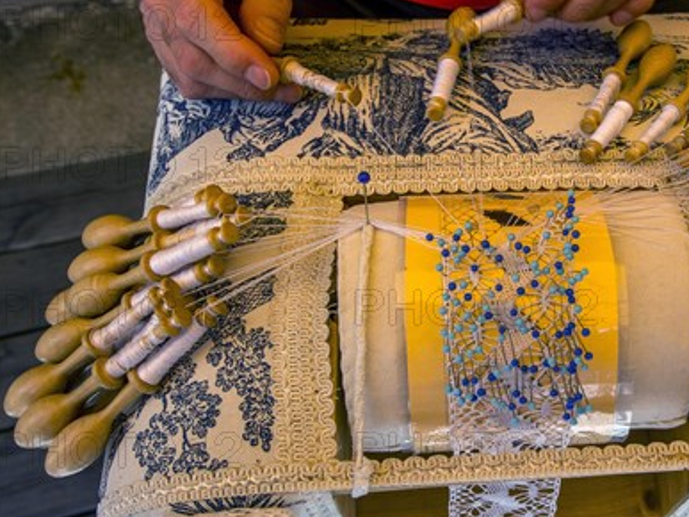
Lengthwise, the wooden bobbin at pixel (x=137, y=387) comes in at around 12cm.
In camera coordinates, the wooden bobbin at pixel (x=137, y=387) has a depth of 70cm.
